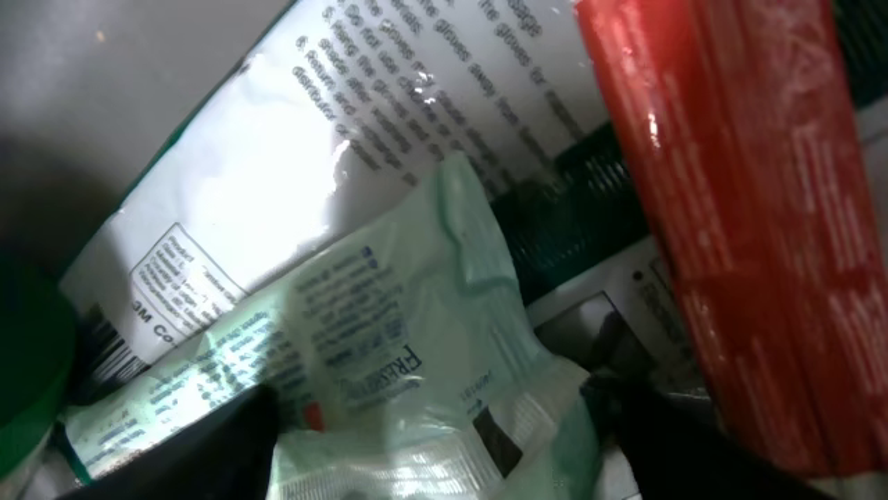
Operator: Panning which way, left or right, would carry the red package at (736,209) out of view before it ever reaches the centre?
Robot: Left.
Operator: If a printer prints this photo starting from its top edge, which of the pale green packet at (403,361) or the red package at (736,209) gets printed first?
Robot: The red package.
Operator: In a left-right flipped copy of this picture, which side would the red package at (736,209) be on relative to the pale green packet at (403,361), right or left?
Robot: Left.
